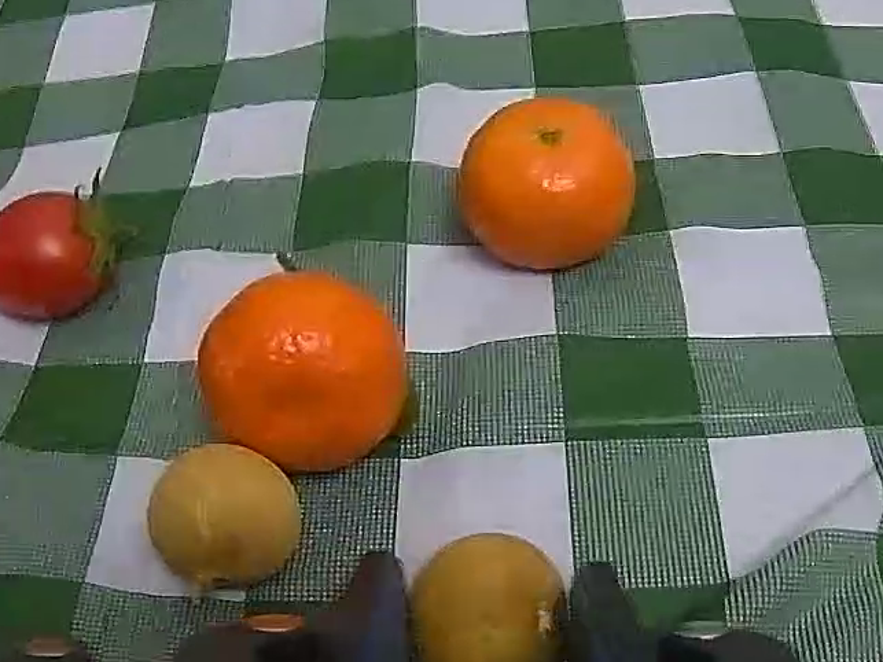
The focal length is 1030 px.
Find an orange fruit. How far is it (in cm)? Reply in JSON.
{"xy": [544, 176], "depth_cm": 22.0}
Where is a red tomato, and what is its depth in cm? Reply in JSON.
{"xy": [40, 250], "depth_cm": 22.5}
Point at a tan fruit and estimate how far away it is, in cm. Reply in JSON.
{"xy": [484, 598], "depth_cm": 14.0}
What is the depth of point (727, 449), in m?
0.202
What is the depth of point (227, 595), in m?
0.185
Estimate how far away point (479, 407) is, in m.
0.212
